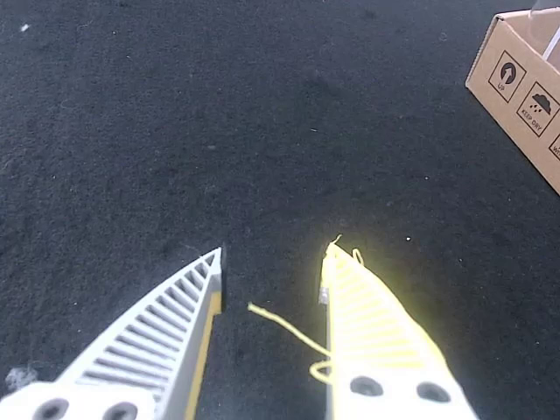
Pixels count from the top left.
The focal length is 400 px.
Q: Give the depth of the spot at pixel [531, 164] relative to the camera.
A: 24.6 cm
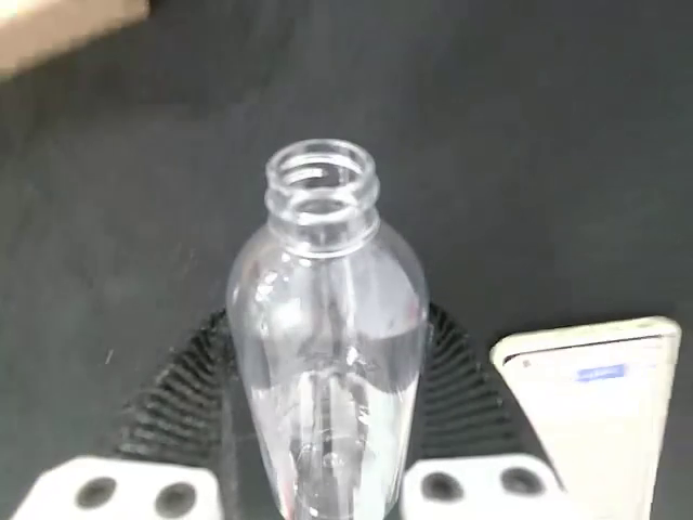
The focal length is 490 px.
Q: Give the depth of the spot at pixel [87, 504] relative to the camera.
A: 7.4 cm
